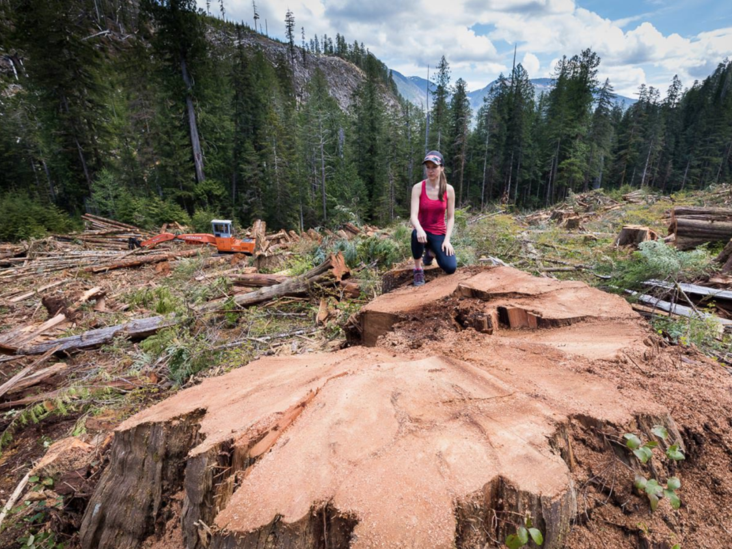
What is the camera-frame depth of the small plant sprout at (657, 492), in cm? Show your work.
Opposite edges: (633, 484), (681, 484)
True size across the line of sight ~ 18.2 cm
Apparent size = 681 - 633 = 48 px
Focal length ~ 350 px
Depth = focal length * true size / apparent size = 350 * 18.2 / 48 = 132.7 cm
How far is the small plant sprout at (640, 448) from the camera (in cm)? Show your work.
Opposite edges: (623, 436), (656, 447)
True size across the line of sight ~ 13.7 cm
Apparent size = sqrt((656 - 623)**2 + (447 - 436)**2) = 35 px
Depth = focal length * true size / apparent size = 350 * 13.7 / 35 = 137.0 cm
